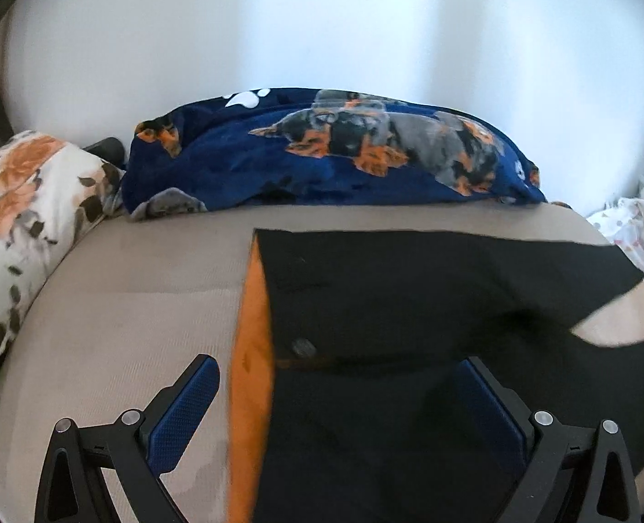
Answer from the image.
### need distance the spot at pixel (341, 432) to the spot at pixel (126, 226)
[mm] Number only.
427

### I need to know if the spot at pixel (448, 180) is closer than 600 mm to the camera.
Yep.

### Who's farther from the camera here, the spot at pixel (461, 79) or the spot at pixel (126, 226)?
spot at pixel (461, 79)

### depth of the spot at pixel (432, 368)
[mm] Number only.
197

### At what distance from the camera does the spot at pixel (341, 432) appear? [mm] Number only.
161

